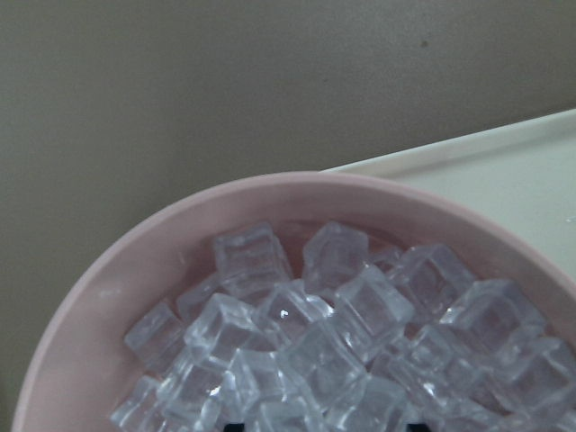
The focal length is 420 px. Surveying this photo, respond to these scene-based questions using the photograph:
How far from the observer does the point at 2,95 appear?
284 mm

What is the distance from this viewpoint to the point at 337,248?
6.95 inches

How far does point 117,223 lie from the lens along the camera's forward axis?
25.5 centimetres

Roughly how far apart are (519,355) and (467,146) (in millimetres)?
107

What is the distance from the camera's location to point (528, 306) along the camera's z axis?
15.7 cm

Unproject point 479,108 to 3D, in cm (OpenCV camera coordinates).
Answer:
(9.8, -5.5, 21.4)

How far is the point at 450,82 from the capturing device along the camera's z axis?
8.61 inches

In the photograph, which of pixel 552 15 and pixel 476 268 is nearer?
pixel 476 268

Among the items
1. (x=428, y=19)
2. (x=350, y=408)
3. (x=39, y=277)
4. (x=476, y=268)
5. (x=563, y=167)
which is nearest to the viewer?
(x=350, y=408)

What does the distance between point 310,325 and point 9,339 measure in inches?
8.52

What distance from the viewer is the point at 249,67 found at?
24.5 centimetres

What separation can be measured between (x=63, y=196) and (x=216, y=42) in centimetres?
13.7

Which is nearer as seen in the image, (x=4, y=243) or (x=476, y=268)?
(x=476, y=268)

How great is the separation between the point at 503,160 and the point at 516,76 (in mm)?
44

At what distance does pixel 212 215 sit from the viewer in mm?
160

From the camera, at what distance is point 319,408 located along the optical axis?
0.496 ft

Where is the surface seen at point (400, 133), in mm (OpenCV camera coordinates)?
(59, -43, 222)

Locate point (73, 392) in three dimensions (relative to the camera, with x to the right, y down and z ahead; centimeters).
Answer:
(-8.2, 6.8, 15.9)

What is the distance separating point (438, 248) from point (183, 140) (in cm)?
16.0

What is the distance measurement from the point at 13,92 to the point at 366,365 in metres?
0.29

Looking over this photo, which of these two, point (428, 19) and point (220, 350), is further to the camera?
point (428, 19)

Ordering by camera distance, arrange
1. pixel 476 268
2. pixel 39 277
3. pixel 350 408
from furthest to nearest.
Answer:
pixel 39 277 > pixel 476 268 > pixel 350 408

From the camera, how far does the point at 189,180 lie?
0.811 feet
